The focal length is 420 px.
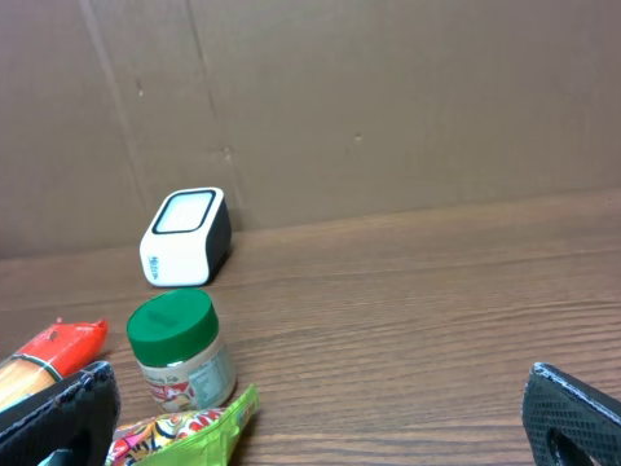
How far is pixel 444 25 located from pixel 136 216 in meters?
0.526

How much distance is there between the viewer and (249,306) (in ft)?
1.532

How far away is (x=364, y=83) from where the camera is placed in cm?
55.8

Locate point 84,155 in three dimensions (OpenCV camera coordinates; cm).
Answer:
(-34.1, -11.6, 63.7)

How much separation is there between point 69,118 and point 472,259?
0.589 meters

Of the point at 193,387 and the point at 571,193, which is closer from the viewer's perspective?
the point at 193,387

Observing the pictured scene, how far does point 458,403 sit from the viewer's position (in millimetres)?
303

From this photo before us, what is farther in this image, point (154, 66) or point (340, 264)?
point (154, 66)

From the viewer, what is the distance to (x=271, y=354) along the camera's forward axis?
38.8 centimetres

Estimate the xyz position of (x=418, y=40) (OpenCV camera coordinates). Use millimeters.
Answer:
(138, -245, 530)

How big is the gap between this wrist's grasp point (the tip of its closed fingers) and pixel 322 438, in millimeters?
231

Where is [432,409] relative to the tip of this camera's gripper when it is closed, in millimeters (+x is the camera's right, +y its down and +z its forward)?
(87, 94, 207)

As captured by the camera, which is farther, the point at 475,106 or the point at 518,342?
the point at 475,106

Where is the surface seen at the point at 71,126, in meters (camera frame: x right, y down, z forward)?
(-0.351, -0.157, 0.620)

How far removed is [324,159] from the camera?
0.606 meters

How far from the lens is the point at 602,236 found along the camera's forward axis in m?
0.469

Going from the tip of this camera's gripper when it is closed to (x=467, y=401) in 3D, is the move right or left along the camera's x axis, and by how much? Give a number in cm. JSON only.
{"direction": "right", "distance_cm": 11.3}

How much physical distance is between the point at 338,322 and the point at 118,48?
1.544 feet

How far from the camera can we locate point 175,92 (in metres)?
0.586

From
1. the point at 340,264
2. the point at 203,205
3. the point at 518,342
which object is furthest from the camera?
the point at 203,205

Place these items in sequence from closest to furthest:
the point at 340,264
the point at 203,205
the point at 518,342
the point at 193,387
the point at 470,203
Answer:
1. the point at 193,387
2. the point at 518,342
3. the point at 340,264
4. the point at 203,205
5. the point at 470,203

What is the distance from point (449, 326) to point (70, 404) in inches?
13.77

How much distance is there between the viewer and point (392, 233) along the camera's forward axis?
56.4cm

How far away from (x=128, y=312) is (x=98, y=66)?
0.343 m

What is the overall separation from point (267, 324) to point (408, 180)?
30.7cm

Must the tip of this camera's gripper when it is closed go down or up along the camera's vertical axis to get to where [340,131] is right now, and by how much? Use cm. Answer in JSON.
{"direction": "up", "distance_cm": 17.6}

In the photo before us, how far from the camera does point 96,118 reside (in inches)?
24.07
